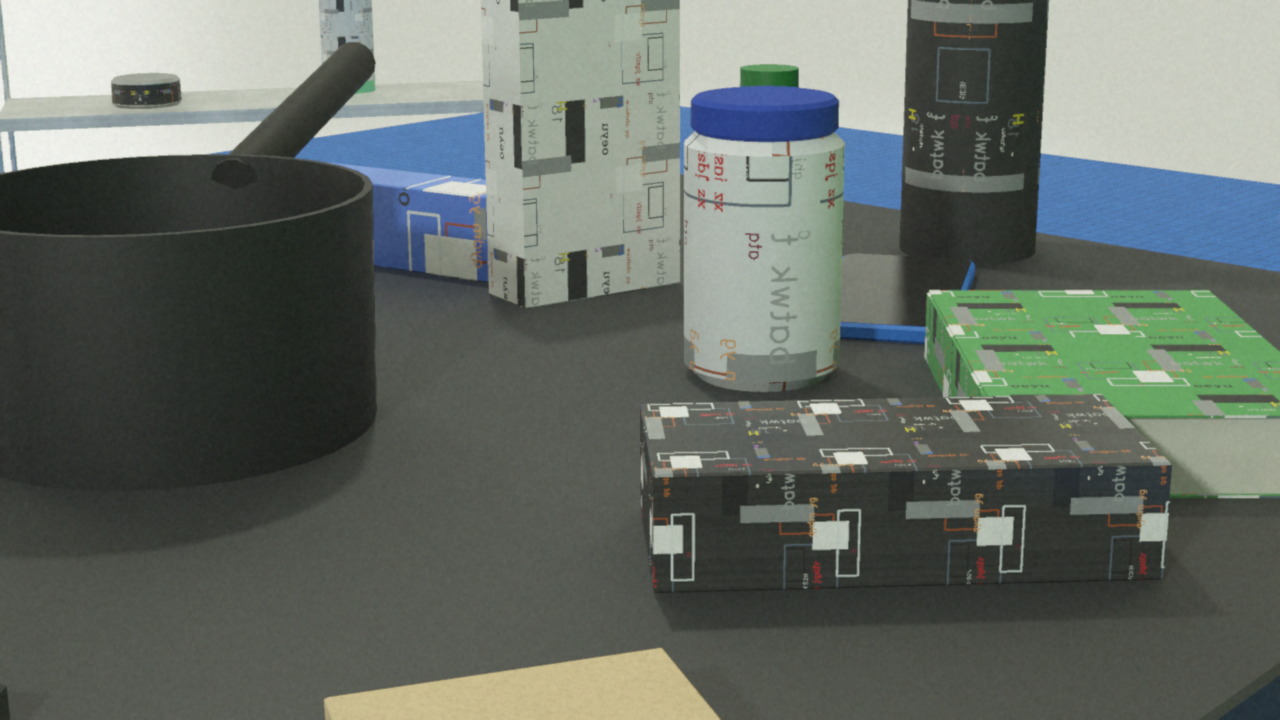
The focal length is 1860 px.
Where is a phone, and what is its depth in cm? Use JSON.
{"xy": [895, 294], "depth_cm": 92.0}
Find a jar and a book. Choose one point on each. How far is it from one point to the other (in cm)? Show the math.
Jar: pixel (763, 237), depth ≈ 76.8 cm
Book: pixel (1132, 361), depth ≈ 72.3 cm
Difference in the image plane ≈ 14.9 cm
Depth difference = 76.8 - 72.3 = 4.5 cm
Straight-line distance = √(difference in the image plane² + depth difference²) = √(14.9² + 4.5²) = 15.6 cm
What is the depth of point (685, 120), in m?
6.34
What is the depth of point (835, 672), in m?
0.53
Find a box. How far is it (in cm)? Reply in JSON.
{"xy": [899, 493], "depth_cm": 58.0}
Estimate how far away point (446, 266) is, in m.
0.99
